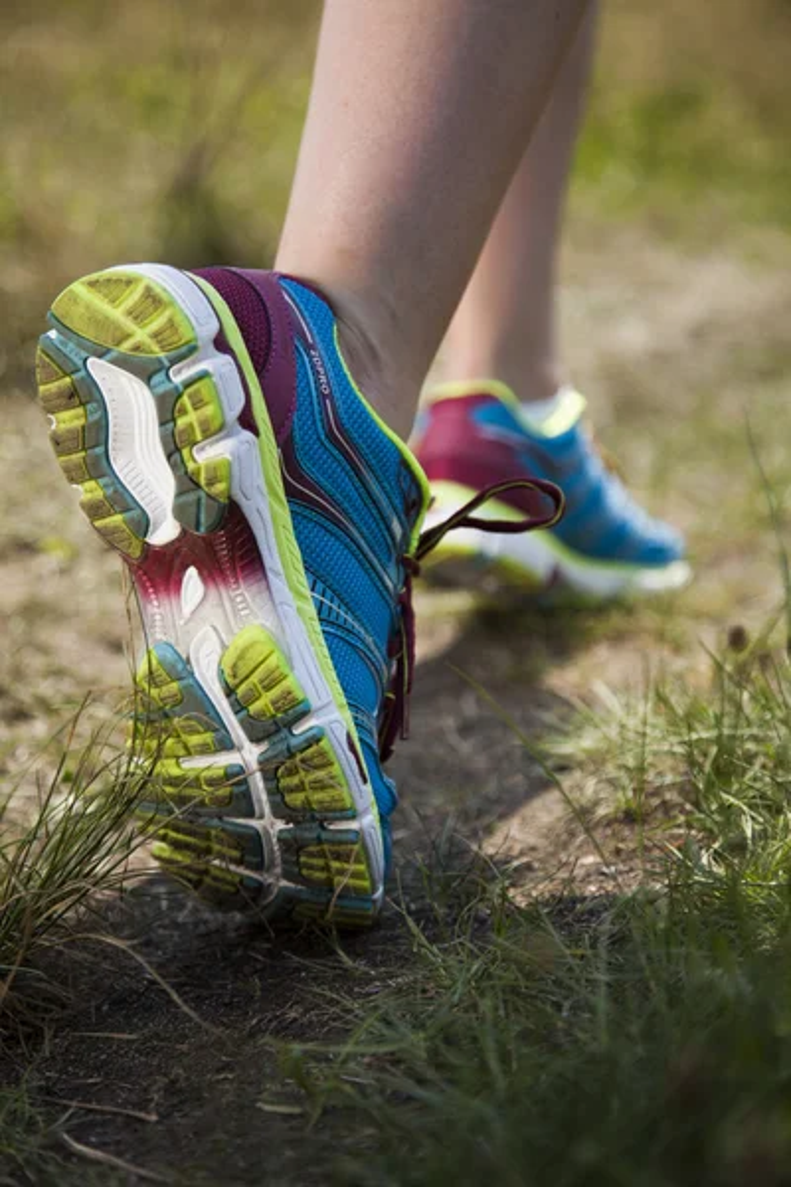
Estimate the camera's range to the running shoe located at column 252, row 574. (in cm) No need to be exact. Close to 78 centimeters.
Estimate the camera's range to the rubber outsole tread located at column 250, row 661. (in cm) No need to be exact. Close to 77 centimeters.
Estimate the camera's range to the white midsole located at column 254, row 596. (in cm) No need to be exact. Close to 78 centimeters.
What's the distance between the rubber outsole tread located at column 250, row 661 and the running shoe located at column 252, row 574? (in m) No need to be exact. Close to 0.03 meters.
